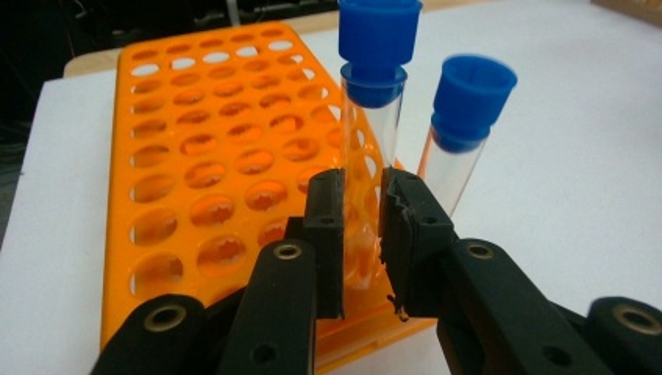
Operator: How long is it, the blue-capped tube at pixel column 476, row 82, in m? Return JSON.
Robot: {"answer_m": 0.033}
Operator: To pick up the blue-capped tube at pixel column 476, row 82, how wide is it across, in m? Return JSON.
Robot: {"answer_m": 0.014}
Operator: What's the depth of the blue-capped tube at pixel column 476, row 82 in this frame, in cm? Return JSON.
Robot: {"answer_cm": 7.7}
